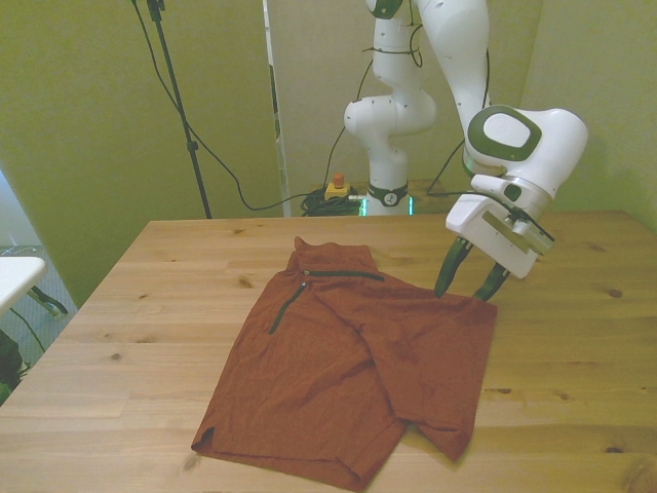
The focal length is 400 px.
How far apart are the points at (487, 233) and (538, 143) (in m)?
0.159
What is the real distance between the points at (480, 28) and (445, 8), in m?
0.070
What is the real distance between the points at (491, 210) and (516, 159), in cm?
8.9
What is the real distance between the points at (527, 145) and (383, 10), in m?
0.415
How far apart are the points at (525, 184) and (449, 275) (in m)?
0.181
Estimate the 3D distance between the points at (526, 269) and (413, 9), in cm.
55.7
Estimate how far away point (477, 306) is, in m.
0.680
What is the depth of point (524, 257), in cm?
67.6
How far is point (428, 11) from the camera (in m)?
0.696
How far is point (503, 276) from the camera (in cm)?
68.1
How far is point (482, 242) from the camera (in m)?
0.629
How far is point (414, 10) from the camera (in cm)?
81.2
